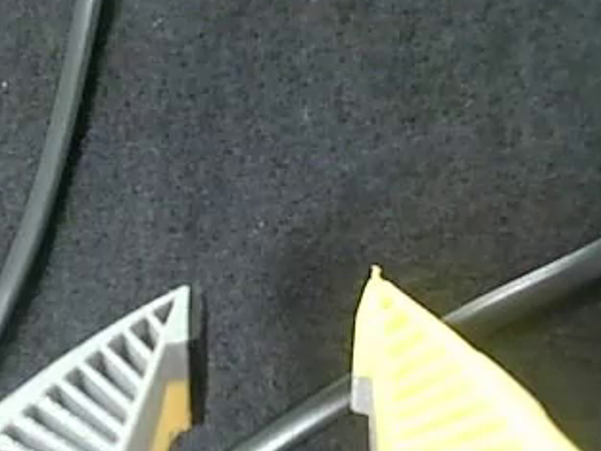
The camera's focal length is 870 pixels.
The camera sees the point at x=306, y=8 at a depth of 134 mm.
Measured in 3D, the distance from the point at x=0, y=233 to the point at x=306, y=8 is 65 mm.
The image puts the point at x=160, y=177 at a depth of 141 mm.
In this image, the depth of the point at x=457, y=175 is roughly 130 mm.
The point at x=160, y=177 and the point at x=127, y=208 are 8 mm apart.
